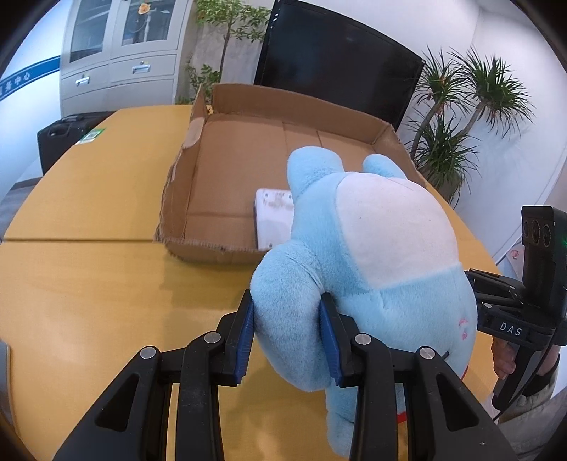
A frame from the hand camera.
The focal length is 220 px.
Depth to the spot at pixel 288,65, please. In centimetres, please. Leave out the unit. 104.0
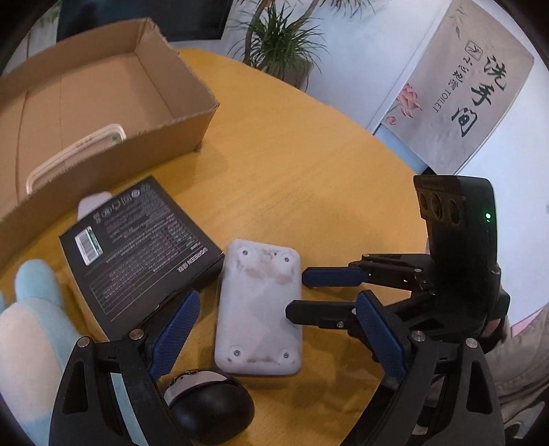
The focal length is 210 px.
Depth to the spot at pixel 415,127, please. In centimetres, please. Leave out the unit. 141.6
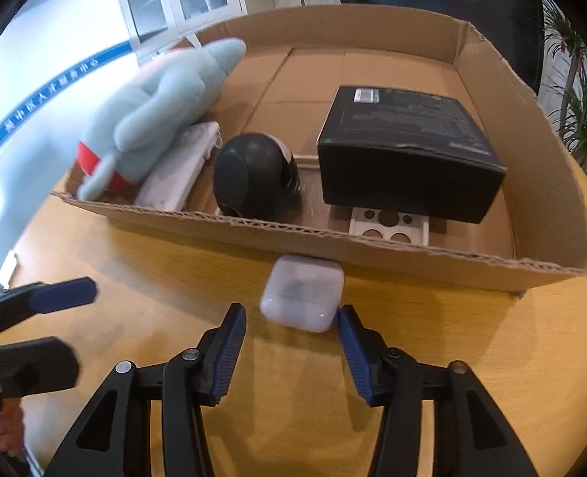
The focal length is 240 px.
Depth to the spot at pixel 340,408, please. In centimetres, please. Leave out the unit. 10.7
